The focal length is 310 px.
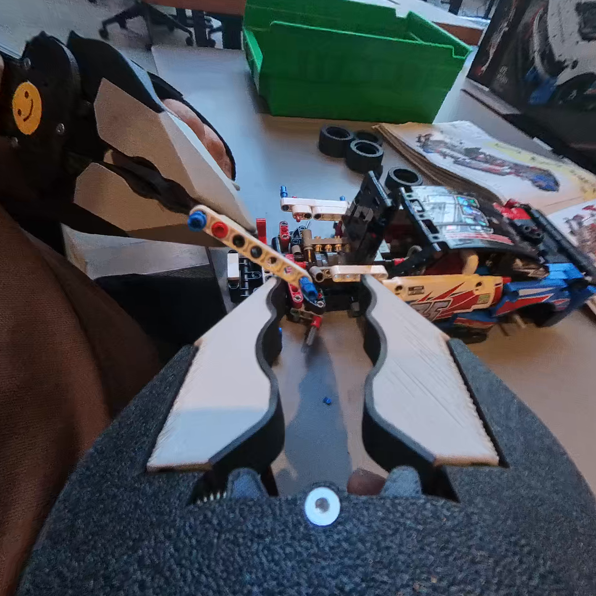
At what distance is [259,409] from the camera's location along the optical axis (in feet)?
0.239

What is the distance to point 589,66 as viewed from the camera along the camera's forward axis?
48.3 cm

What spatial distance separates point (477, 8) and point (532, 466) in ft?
16.356

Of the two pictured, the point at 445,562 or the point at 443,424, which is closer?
the point at 445,562

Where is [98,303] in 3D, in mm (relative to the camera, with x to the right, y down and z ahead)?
(-140, 5, 232)

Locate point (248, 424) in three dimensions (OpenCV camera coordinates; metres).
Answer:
(-0.011, 0.029, 0.070)

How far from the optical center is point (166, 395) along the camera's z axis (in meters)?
0.079

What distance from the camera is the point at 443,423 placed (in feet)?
0.217

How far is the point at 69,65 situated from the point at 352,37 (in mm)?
347

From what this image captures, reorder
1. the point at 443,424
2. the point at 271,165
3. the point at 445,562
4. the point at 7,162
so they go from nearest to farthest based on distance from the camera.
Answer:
the point at 445,562 < the point at 443,424 < the point at 7,162 < the point at 271,165

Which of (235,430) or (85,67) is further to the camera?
(85,67)

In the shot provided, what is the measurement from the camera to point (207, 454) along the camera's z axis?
0.064 metres

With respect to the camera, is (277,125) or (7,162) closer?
(7,162)

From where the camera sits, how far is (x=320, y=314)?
21.4cm

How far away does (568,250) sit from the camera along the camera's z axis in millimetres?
244

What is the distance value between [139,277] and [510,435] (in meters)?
0.406

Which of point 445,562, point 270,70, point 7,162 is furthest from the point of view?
point 270,70

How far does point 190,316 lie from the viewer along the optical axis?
0.349 meters

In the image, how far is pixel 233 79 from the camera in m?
0.522

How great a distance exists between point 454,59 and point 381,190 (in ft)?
1.260

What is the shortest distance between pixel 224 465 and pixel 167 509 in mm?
12

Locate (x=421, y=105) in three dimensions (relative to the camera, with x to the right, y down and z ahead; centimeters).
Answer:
(19.0, -29.2, 46.6)

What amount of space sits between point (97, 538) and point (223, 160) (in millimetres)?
228
